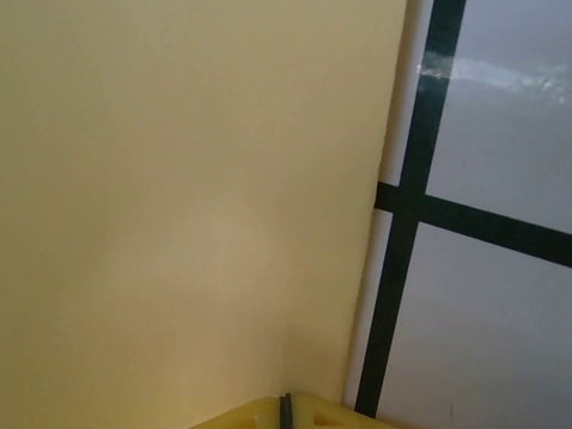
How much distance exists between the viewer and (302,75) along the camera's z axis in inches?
2.81

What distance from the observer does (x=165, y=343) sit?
0.097 meters

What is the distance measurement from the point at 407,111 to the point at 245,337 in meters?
0.051

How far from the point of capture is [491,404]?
2.61 inches

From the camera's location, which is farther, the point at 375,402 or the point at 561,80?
the point at 375,402

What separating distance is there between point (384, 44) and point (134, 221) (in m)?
0.057

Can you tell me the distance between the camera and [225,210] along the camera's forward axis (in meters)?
0.085

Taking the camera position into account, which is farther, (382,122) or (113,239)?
(113,239)

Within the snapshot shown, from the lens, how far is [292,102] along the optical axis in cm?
7.3

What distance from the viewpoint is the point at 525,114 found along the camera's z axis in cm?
5.6

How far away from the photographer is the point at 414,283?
69 millimetres

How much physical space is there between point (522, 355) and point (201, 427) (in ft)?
0.162

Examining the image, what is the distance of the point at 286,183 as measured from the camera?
0.077 metres

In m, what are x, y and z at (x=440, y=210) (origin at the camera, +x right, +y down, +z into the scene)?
(0.021, 0.000, 0.064)

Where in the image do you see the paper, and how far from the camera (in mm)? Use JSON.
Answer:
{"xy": [134, 195], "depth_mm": 92}

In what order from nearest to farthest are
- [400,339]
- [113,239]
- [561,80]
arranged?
[561,80]
[400,339]
[113,239]

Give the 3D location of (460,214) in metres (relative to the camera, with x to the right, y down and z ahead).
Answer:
(0.023, 0.000, 0.063)

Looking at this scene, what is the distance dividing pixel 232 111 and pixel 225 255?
0.026m
